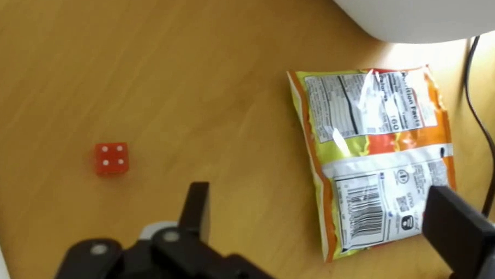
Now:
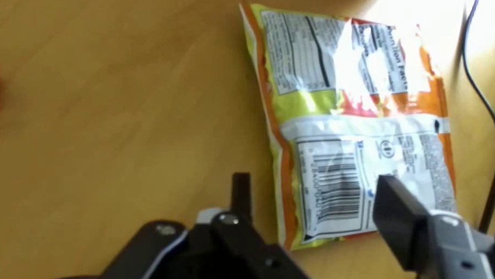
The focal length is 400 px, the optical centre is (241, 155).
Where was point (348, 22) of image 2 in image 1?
[370, 72]
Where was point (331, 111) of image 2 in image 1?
[359, 154]
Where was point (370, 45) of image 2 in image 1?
[388, 91]
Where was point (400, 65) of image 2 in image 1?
[413, 106]
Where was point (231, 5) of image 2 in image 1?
[279, 68]
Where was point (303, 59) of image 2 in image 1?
[337, 113]
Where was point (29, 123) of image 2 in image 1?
[146, 179]
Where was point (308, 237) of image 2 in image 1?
[344, 249]
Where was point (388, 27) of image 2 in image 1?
[403, 74]
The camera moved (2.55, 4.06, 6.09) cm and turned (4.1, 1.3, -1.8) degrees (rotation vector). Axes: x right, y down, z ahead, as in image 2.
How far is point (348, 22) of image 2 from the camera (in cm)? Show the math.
In image 1: (370, 72)
Lens distortion: small
With the camera's turn undone = (370, 72) rotated by (-4.1, -1.3, 1.8) degrees = (361, 106)
Disparity in y = 106 - 22 = 84 px
Pixels from centre = 106 - 155 = -49 px
Depth = (focal length * move down - pixels from centre * move ahead) / disparity = (400 * 4.06 - (-49) * 6.09) / 84 = (1624 - (-298.41)) / 84 = 1922.41 / 84 = 22.9 cm
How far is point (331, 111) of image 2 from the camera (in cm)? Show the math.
In image 1: (359, 154)
Lens distortion: small
With the camera's turn undone = (359, 154) rotated by (-4.1, -1.3, 1.8) degrees = (349, 186)
Disparity in y = 186 - 111 = 75 px
Pixels from centre = 186 - 155 = 31 px
Depth = (focal length * move down - pixels from centre * move ahead) / disparity = (400 * 4.06 - 31 * 6.09) / 75 = (1624 - 188.79) / 75 = 1435.21 / 75 = 19.1 cm
